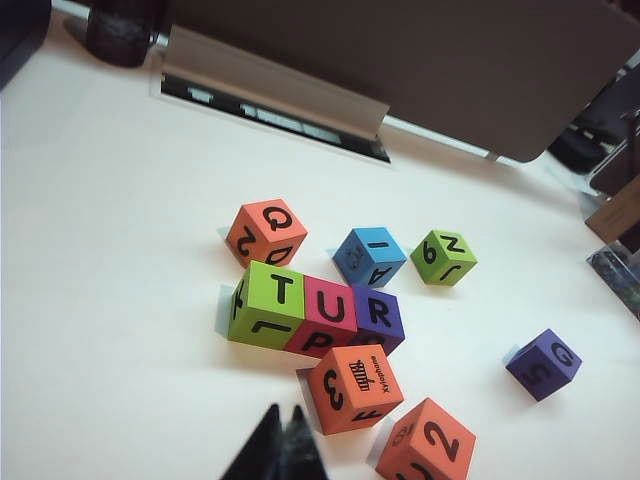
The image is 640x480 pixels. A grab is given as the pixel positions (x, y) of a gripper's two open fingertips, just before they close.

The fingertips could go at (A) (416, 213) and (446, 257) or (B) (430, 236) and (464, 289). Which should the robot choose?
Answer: B

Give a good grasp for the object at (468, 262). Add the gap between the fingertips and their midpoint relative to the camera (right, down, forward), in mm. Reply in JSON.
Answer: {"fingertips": [[418, 236], [452, 287]], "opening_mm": 85, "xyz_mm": [136, 25, 580]}

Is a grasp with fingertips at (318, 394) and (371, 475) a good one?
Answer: No

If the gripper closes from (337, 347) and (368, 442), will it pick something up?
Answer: No

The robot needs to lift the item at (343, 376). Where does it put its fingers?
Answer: [[321, 354], [350, 438]]

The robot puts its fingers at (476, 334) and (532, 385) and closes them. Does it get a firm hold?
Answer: No

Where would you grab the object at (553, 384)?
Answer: [[520, 337], [558, 399]]

